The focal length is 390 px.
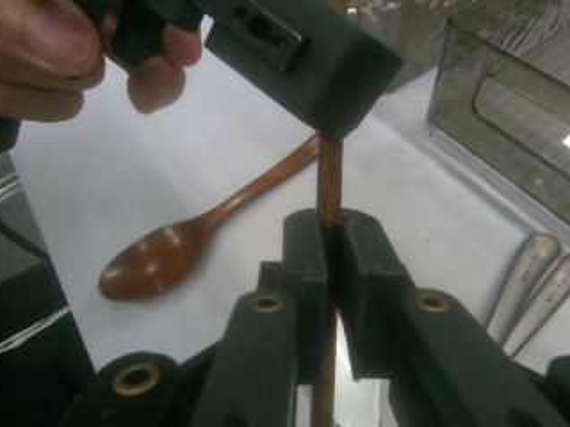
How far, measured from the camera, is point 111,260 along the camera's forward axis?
9.75 inches

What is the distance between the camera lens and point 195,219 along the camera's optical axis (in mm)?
243

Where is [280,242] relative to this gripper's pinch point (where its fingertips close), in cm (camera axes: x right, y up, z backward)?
(-1.4, -1.1, -12.8)

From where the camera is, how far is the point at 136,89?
0.164m

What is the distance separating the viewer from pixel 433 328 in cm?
6.0

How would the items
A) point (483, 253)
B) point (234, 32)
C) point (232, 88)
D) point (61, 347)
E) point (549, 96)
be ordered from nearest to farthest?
1. point (234, 32)
2. point (549, 96)
3. point (483, 253)
4. point (61, 347)
5. point (232, 88)

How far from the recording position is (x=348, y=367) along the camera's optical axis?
0.613ft

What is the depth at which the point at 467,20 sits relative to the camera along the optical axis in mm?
228

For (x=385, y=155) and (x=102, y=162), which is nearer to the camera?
(x=385, y=155)

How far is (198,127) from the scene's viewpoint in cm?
30.3

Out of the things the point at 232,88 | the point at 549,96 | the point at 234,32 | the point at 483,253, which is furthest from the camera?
the point at 232,88

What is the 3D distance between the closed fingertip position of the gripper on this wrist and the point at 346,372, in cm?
10.2

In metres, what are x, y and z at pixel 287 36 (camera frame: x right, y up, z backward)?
(0.001, 0.039, -0.084)

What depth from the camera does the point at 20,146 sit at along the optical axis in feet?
1.032

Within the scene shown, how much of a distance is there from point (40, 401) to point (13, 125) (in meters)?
0.187

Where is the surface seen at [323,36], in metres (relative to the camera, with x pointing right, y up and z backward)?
(0.008, 0.038, -0.083)

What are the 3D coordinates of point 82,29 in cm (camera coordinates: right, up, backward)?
(-6.0, 5.5, -11.6)

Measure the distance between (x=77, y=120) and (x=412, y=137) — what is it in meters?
0.268

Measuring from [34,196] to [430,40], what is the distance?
0.310 meters

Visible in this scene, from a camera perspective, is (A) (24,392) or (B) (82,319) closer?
(B) (82,319)

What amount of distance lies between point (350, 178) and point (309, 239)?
186 millimetres

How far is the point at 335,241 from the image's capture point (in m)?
0.088

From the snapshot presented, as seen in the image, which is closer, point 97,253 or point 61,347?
point 97,253

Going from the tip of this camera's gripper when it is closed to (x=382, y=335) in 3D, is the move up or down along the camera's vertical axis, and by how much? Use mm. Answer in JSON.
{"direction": "down", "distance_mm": 17}

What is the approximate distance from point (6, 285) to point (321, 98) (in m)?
0.410

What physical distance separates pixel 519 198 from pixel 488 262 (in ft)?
0.168

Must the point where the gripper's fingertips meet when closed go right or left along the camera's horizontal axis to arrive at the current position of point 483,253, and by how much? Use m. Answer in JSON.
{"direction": "right", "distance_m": 0.104}
